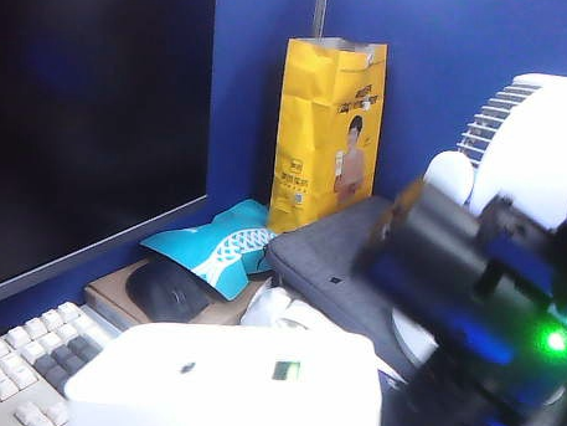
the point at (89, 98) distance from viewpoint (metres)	0.456
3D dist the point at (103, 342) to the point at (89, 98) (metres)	0.273
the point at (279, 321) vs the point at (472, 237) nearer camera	point at (472, 237)
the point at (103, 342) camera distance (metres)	0.599
